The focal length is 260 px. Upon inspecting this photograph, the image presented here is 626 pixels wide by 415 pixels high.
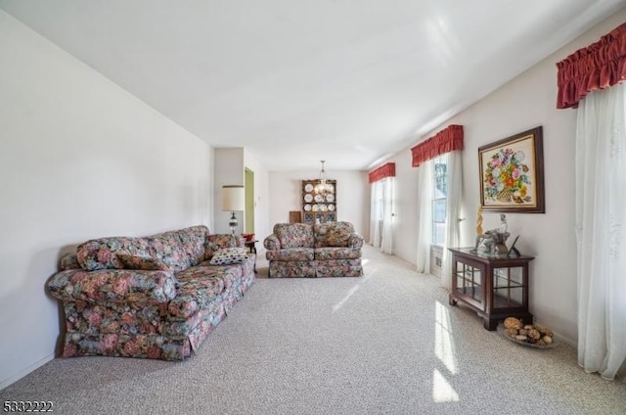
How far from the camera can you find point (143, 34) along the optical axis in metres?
1.85

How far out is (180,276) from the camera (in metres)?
2.74

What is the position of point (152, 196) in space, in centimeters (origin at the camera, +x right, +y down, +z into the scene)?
(-198, -14, 318)

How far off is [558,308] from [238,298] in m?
3.18

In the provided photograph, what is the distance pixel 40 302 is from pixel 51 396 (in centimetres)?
68

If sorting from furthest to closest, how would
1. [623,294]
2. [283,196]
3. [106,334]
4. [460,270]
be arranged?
[283,196] > [460,270] > [106,334] > [623,294]

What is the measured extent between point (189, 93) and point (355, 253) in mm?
3262

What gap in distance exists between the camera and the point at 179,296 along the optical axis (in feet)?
6.60

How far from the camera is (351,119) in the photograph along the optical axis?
3.66 m

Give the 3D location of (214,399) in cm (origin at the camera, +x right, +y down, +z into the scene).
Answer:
(-59, 116, 156)

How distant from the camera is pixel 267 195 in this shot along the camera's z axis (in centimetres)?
833

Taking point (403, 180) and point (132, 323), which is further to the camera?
point (403, 180)

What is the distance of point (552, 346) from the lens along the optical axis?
2031mm

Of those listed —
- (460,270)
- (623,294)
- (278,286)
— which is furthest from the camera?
(278,286)

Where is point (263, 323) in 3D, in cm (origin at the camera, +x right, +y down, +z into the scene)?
(-50, 117, 260)

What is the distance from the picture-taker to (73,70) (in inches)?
84.5

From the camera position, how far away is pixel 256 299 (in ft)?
10.8

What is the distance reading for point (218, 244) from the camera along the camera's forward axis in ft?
12.3

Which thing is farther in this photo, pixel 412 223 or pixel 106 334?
pixel 412 223

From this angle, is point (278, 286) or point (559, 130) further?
point (278, 286)

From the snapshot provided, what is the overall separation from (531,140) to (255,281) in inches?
151

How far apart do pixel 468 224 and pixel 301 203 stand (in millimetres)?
5674

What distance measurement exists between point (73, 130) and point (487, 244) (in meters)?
3.92
